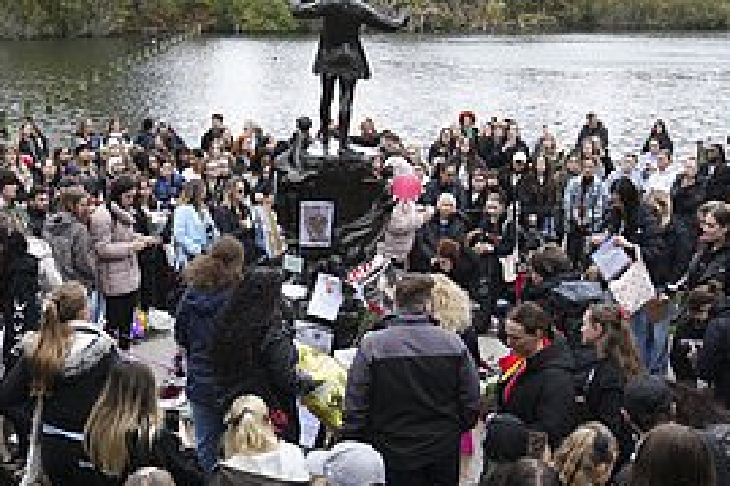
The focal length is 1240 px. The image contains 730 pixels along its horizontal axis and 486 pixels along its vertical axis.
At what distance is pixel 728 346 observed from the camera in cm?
686

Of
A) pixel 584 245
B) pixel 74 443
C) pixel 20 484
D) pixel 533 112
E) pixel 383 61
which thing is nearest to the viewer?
pixel 74 443

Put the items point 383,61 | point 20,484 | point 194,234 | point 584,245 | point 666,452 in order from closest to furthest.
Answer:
point 666,452 < point 20,484 < point 194,234 < point 584,245 < point 383,61

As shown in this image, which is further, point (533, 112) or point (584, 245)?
point (533, 112)

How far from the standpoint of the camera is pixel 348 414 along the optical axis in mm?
5832

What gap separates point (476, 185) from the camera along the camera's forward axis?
14.5 metres

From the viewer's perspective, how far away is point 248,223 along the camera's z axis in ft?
41.4

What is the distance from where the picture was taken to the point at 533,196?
51.2ft

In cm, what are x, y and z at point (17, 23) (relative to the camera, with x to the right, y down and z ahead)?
(-1603, -1012, 5740)

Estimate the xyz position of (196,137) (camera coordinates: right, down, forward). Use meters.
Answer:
(-4.40, -2.75, 32.55)

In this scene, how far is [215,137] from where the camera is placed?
17863 millimetres

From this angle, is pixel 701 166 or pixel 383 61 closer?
pixel 701 166

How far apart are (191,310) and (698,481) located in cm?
352

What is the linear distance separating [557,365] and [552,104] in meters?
32.8

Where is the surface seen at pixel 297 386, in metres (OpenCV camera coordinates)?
(-0.36, 0.76, 6.57)

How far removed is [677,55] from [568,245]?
37043 millimetres

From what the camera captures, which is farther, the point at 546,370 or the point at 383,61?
the point at 383,61

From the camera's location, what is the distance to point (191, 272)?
6809 millimetres

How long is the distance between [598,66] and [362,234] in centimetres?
3729

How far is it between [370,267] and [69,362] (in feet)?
15.6

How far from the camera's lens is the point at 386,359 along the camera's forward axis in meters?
5.83

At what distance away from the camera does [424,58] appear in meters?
50.0

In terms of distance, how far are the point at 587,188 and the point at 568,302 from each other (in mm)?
7425
